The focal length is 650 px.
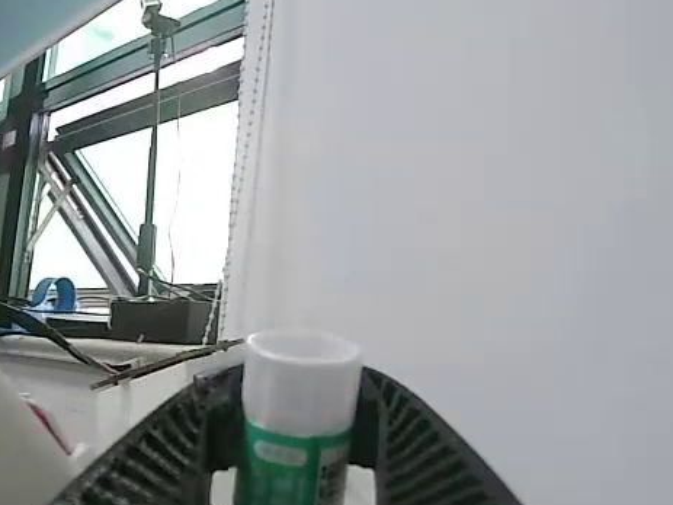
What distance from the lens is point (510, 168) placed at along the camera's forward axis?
20.36 inches

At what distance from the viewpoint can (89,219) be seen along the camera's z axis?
135.5 centimetres

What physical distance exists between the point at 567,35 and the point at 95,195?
109.0cm

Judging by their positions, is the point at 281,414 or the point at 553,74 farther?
the point at 553,74

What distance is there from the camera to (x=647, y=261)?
0.444 meters

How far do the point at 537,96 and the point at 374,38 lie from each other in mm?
185

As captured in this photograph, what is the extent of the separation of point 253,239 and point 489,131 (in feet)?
0.970

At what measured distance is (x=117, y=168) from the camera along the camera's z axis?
1312mm

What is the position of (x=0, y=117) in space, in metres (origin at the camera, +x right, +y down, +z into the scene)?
(-0.808, -0.326, 1.581)

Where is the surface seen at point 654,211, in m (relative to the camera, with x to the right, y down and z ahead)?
(0.214, -0.027, 0.443)

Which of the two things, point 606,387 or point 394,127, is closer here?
point 606,387

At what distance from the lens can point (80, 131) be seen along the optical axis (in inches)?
55.12

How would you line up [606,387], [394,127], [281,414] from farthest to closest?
[394,127], [606,387], [281,414]

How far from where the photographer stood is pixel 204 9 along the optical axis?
1.125m

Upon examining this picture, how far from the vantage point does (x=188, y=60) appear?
114.6 cm

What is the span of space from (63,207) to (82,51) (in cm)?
33.3

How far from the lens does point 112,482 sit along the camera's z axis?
9.0 centimetres

